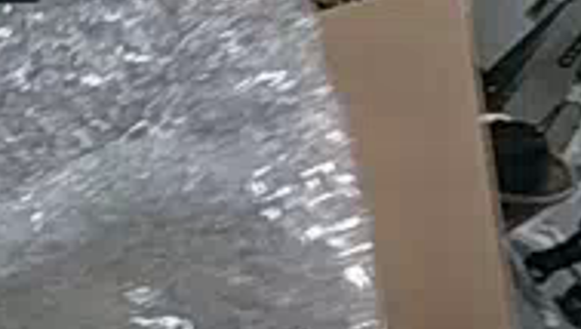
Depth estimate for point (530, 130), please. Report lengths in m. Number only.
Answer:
1.99
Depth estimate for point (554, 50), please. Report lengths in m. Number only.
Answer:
4.95
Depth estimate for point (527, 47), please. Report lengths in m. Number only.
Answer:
4.95
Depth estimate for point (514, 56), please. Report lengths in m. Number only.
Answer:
4.99
